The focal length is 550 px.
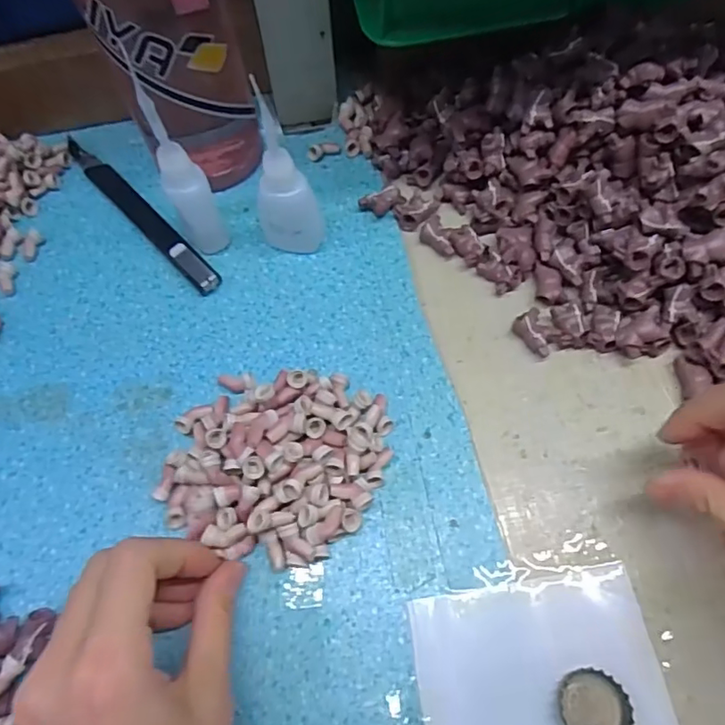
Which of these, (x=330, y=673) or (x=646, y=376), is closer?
(x=330, y=673)

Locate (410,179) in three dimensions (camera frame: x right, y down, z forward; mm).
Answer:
(29, -112, 338)

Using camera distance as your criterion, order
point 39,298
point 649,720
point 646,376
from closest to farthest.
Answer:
point 649,720 → point 646,376 → point 39,298

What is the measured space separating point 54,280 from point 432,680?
0.29 meters

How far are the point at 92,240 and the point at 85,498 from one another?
0.513 ft

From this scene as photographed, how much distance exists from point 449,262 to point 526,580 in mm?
171

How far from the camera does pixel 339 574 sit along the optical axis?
0.25m

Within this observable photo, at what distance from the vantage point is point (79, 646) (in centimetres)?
18.1

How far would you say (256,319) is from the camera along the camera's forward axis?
30.8 centimetres

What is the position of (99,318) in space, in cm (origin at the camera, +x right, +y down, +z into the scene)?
(-14.8, -2.5, 31.0)

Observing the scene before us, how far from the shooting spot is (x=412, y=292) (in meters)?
0.31

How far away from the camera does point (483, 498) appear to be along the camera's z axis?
26.4 cm

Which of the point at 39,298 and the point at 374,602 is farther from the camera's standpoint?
the point at 39,298

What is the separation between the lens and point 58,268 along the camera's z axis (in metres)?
0.33

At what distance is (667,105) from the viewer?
0.897 ft

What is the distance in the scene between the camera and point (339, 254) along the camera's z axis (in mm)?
323

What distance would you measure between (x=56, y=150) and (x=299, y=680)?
345 mm

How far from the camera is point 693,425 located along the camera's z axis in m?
0.22

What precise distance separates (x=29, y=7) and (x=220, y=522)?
0.976ft

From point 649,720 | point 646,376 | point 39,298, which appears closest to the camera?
point 649,720

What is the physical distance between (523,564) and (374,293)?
15.8 centimetres

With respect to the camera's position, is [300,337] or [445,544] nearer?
[445,544]

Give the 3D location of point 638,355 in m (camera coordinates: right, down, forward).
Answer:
(0.140, -0.004, 0.281)
